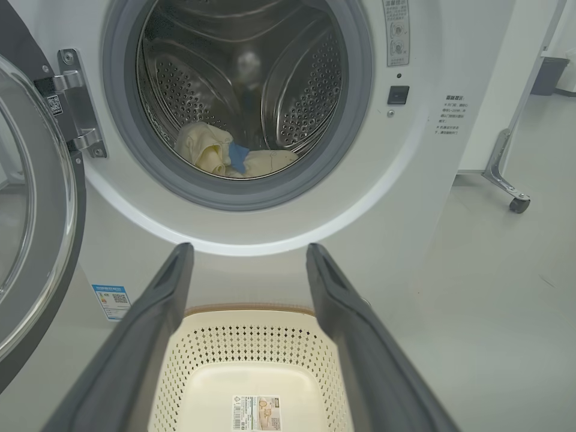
- is pixel [104, 133] behind pixel [555, 279] depth-wise
Reply YES or NO.
- NO
- What's nearer the camera in this picture, pixel [90, 314] or pixel [115, 260]?
- pixel [115, 260]
- How far does the camera sit from pixel [428, 38]?
- ~12.7 inches
- Checking: how far is pixel [356, 187] from my camera right now?
- ~17.1 inches
- Along the viewing direction, how far away is pixel [472, 200]?
- ~44.6 inches
- Based on this photo, what's the distance between pixel [428, 38] and pixel [115, 260]?
- ~21.6 inches
